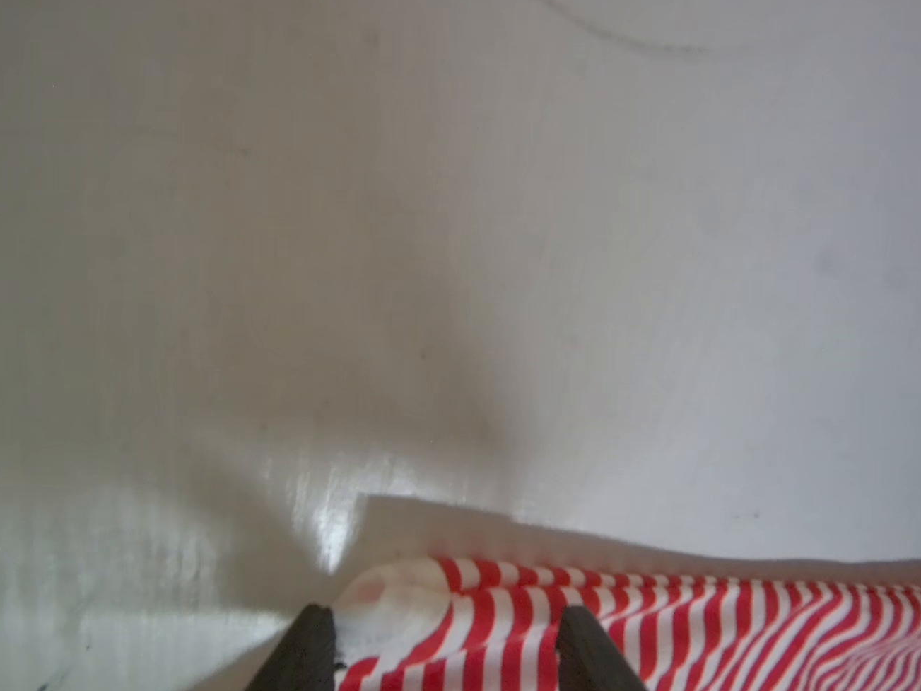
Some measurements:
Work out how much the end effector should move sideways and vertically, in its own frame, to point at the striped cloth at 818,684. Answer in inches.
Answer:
Right 5.3 inches, down 3.3 inches.
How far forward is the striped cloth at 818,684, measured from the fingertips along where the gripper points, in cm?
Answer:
4.1 centimetres.
